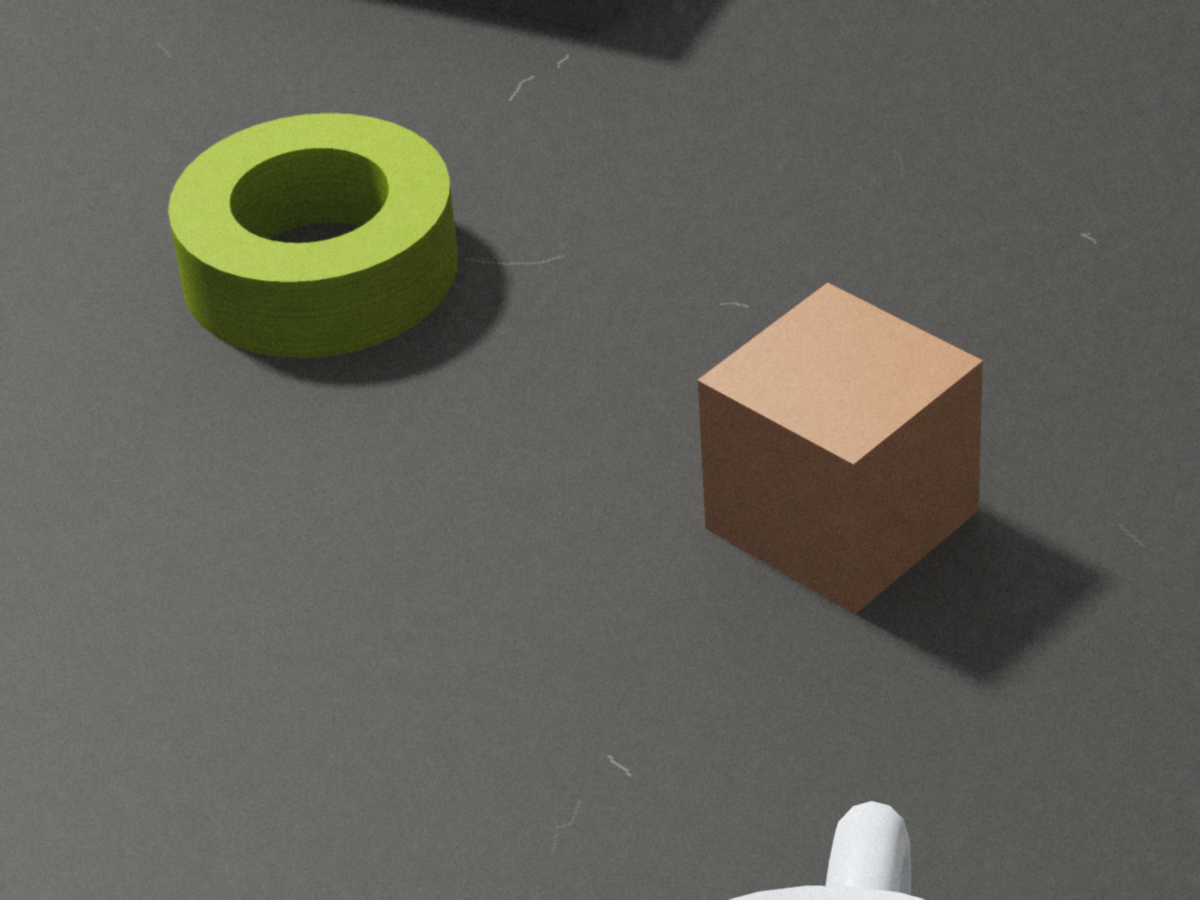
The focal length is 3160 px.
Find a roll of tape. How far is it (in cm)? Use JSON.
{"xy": [320, 278], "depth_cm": 60.9}
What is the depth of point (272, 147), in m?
0.643
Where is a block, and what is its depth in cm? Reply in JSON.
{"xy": [841, 445], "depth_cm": 53.8}
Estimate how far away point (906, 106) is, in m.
0.674
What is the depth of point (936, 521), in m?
0.566
